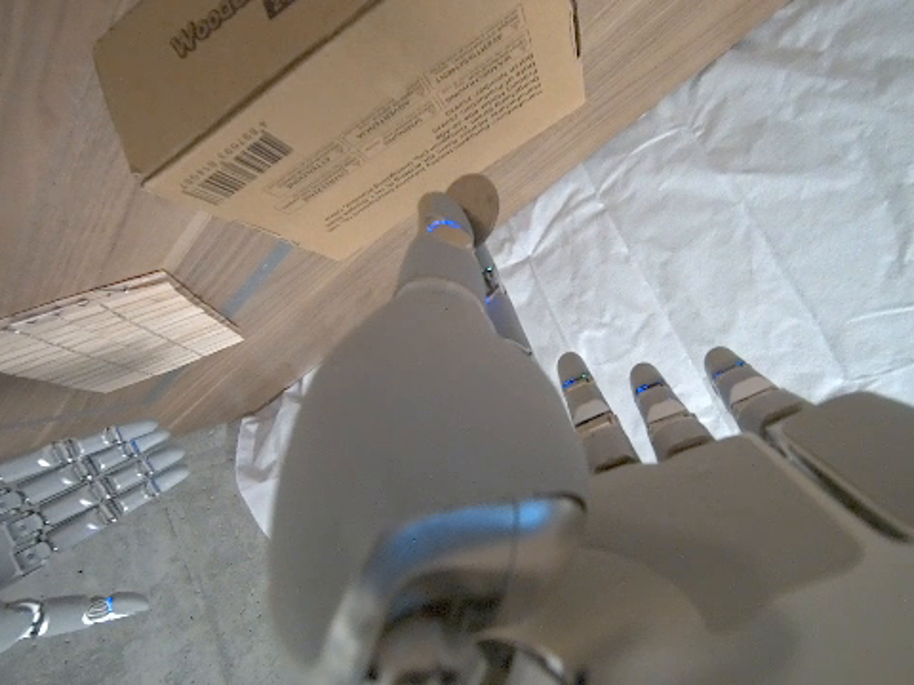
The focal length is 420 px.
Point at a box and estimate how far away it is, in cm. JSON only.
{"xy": [307, 111], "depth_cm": 18.7}
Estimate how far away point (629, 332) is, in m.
0.503
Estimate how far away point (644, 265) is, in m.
0.488
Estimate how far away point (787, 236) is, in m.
0.416
